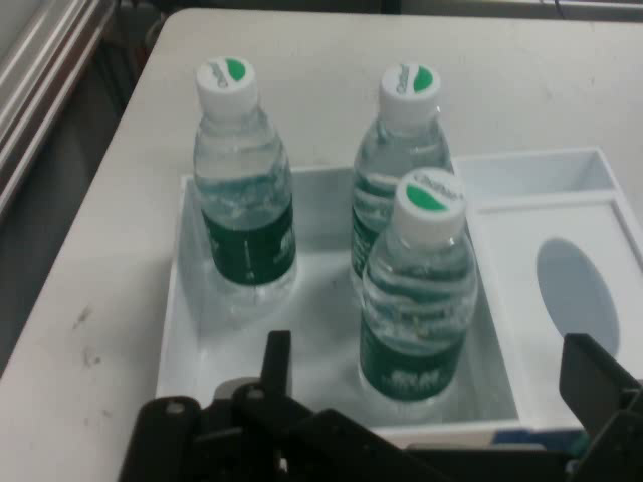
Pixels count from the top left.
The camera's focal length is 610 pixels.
more distant: the point at (265, 126) or the point at (131, 86) - the point at (131, 86)
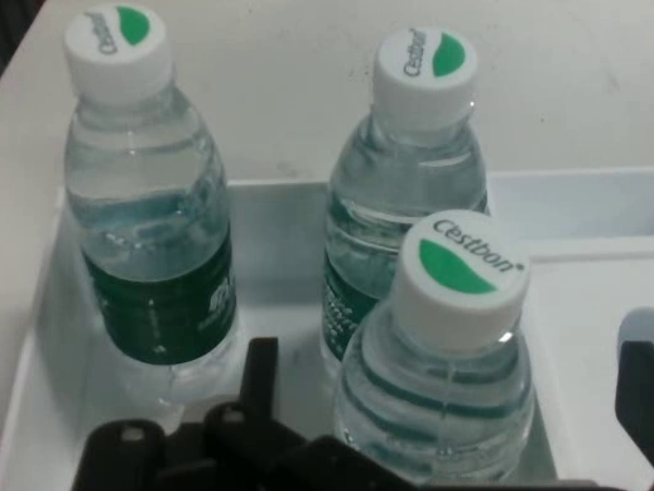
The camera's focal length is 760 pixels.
more distant: the point at (643, 109) or the point at (92, 384) - the point at (643, 109)
